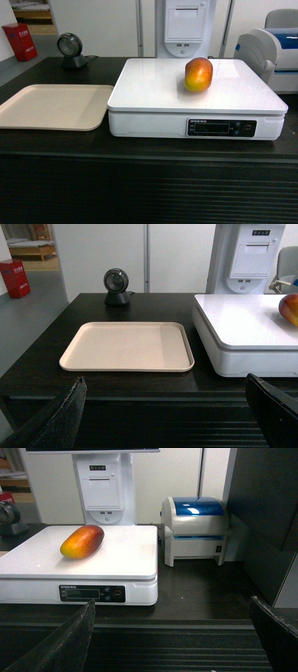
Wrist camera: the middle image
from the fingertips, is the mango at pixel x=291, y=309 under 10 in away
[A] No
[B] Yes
A
